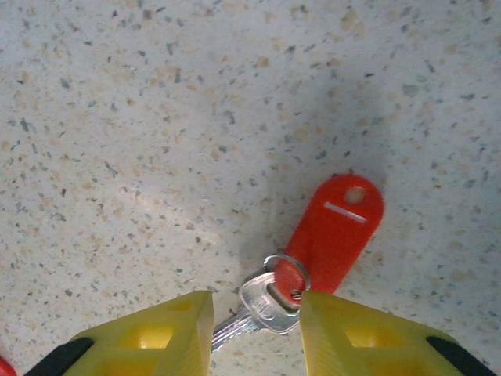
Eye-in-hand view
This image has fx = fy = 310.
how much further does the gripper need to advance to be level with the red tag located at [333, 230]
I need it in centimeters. The red tag located at [333, 230]: 1.1 cm.
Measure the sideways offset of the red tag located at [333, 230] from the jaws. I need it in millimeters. My estimate is 23 mm right.
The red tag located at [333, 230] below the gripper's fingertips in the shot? No.
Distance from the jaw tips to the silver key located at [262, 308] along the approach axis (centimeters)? It's 1.4 cm.
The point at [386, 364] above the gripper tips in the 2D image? No.
